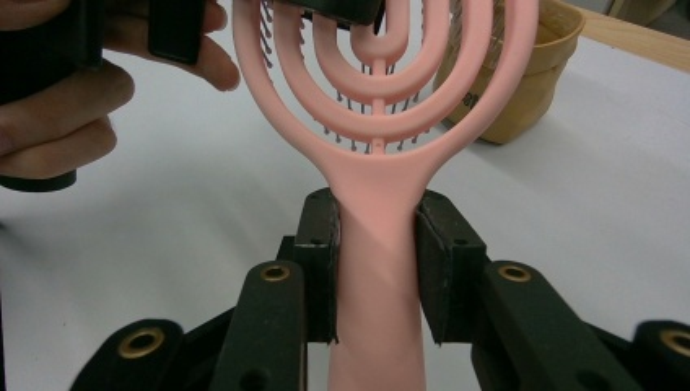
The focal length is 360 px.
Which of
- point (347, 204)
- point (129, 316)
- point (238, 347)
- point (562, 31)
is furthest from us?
point (562, 31)

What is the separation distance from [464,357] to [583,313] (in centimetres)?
6.6

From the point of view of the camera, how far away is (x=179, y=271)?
0.717 ft

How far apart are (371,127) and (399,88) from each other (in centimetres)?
1.1

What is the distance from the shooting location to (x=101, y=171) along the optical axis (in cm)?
28.2

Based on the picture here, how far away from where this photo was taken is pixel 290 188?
25.2 cm

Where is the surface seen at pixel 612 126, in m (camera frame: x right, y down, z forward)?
(0.198, -0.051, 0.258)

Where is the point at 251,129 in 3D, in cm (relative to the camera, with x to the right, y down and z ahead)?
(-7.8, -5.5, 29.8)

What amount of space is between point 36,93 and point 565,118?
1.045 ft

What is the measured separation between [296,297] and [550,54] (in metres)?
0.213

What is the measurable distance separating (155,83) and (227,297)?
0.262 meters

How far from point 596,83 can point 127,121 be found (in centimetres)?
40.8

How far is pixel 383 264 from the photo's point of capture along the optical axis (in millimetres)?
88

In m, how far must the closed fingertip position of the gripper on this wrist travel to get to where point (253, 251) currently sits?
0.131

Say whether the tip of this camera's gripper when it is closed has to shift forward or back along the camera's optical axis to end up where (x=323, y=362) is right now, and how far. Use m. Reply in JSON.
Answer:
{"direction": "forward", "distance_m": 0.065}

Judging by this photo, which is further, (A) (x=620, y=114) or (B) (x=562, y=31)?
(A) (x=620, y=114)

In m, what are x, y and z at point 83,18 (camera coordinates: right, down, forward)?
(-0.088, -0.060, 0.119)

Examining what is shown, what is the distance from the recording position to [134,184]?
0.270m

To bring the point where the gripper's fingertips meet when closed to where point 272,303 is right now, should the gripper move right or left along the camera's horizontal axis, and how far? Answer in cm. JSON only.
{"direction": "left", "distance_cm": 2.1}

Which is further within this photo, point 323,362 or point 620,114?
point 620,114

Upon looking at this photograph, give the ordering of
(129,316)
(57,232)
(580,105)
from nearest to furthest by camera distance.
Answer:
1. (129,316)
2. (57,232)
3. (580,105)

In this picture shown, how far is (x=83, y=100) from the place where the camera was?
0.479 feet

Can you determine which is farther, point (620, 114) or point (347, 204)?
point (620, 114)

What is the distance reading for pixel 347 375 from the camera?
0.083 metres

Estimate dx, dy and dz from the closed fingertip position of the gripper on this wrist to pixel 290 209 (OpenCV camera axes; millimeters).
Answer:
(-45, 3, 127)

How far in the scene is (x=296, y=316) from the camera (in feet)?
0.189

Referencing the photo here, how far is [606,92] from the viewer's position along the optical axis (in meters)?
0.282
